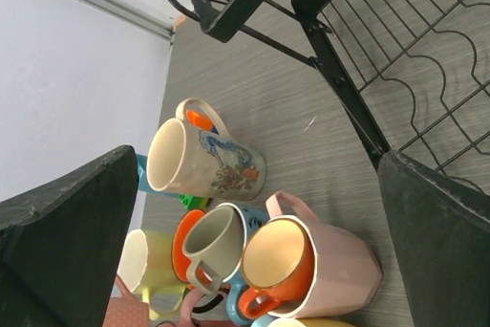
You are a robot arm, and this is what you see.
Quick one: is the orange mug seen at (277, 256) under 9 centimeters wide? yes
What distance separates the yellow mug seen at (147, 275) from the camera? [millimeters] 521 millimeters
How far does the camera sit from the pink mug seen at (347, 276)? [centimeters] 35.1 centimeters
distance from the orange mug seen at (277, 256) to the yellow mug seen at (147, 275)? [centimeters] 25.3 centimeters
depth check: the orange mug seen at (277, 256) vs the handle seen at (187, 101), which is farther the handle
